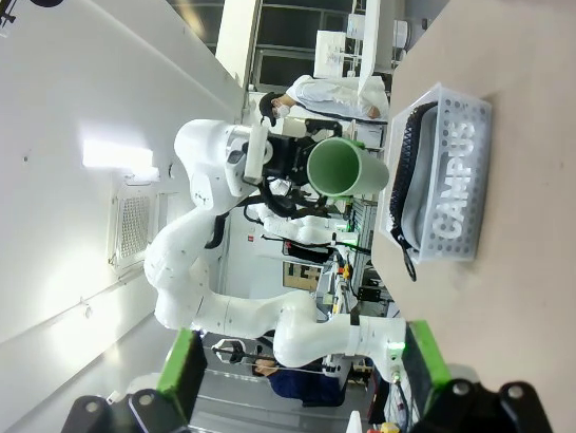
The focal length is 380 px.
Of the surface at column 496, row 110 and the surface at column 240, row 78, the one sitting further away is the surface at column 240, row 78.
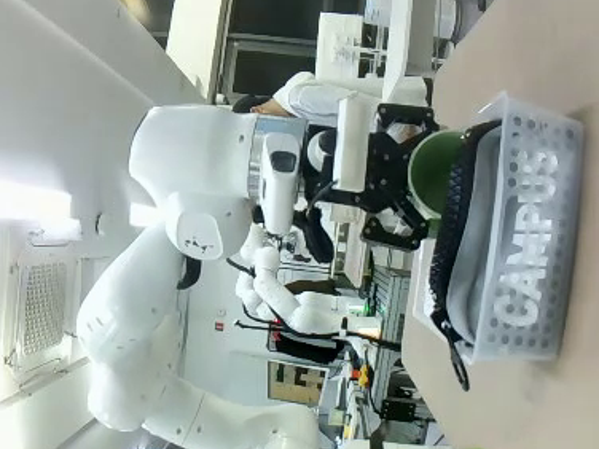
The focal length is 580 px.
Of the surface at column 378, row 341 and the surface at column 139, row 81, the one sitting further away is the surface at column 139, row 81.
